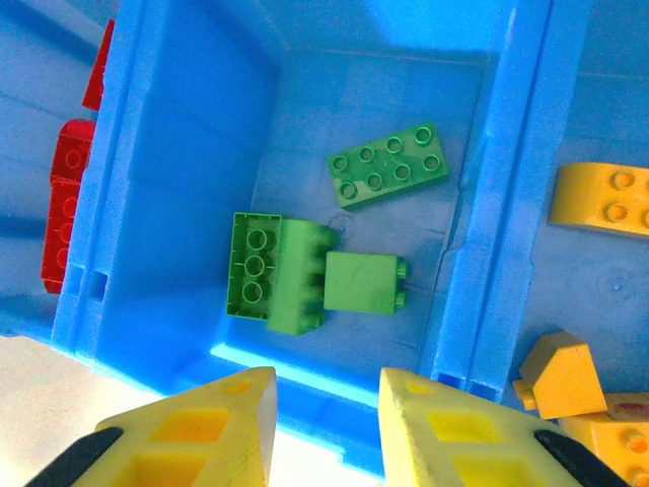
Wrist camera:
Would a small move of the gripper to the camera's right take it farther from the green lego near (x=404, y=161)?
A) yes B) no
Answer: B)
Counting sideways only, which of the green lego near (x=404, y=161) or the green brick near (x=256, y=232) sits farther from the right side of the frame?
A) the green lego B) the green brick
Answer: B)
